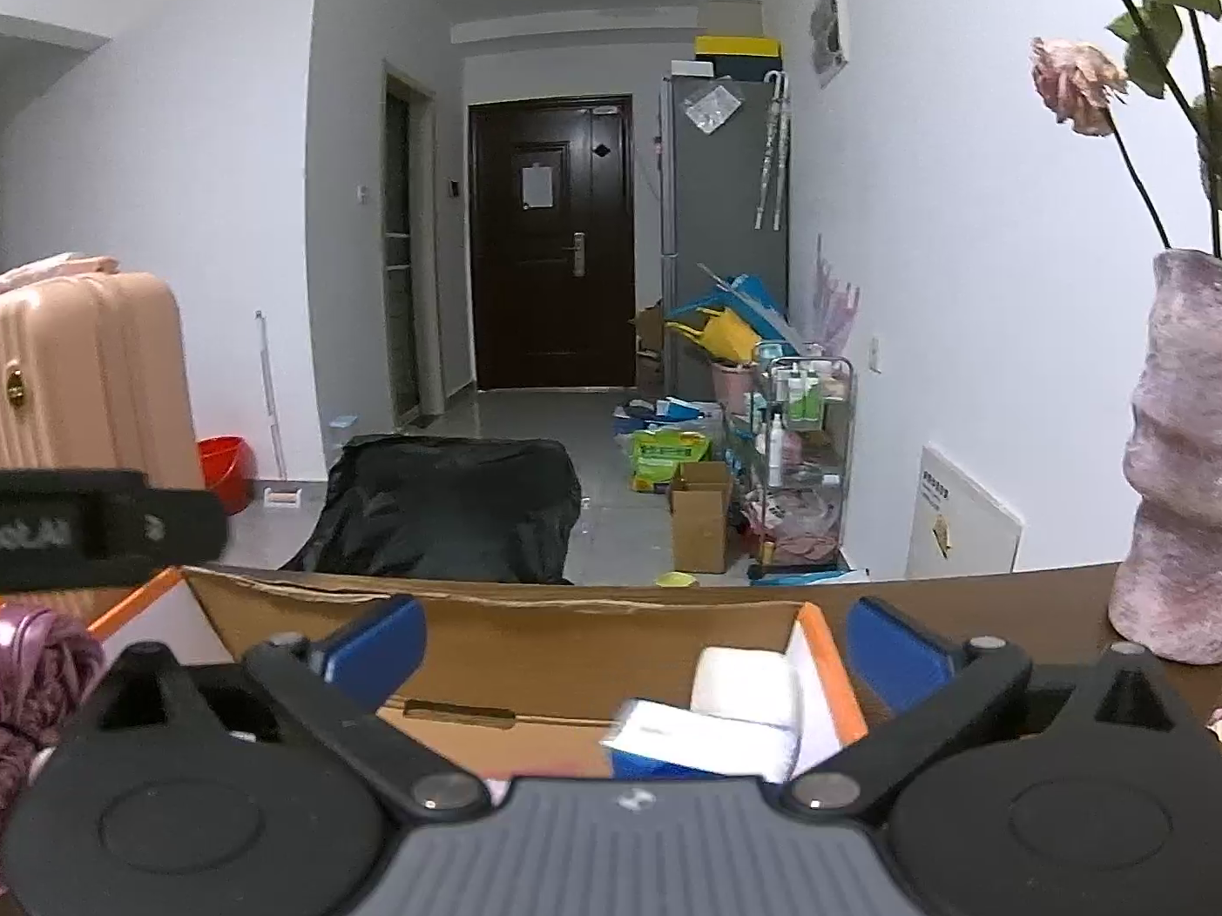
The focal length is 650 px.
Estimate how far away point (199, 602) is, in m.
0.292
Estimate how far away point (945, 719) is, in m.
0.067
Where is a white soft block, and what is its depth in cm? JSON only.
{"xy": [750, 686], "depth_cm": 23.5}
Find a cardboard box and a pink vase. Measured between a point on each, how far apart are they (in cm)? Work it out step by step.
Cardboard box: pixel (702, 489), depth ≈ 202.6 cm
Pink vase: pixel (1191, 450), depth ≈ 26.2 cm
Gap in the image plane ≈ 16.6 cm
Depth gap = 202.6 − 26.2 = 176.4 cm
Distance = √(gap in the image plane² + depth gap²) = √(16.6² + 176.4²) = 177.2 cm
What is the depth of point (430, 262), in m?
3.736
